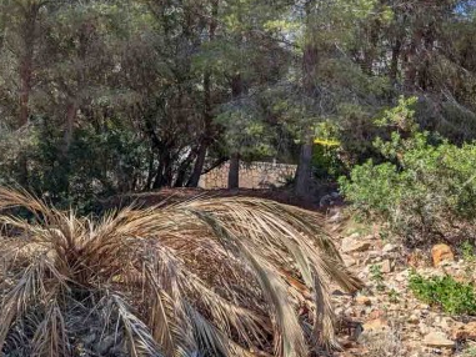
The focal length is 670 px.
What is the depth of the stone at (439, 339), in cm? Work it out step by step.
Endpoints: (422, 339), (455, 341)
Actual size: about 19.7 cm
Size in pixels = sqrt((455 - 422)^2 + (341 - 339)^2) = 33 px
Distance from the camera = focal length * actual size / size in pixels = 670 * 19.7 / 33 = 400.0 cm
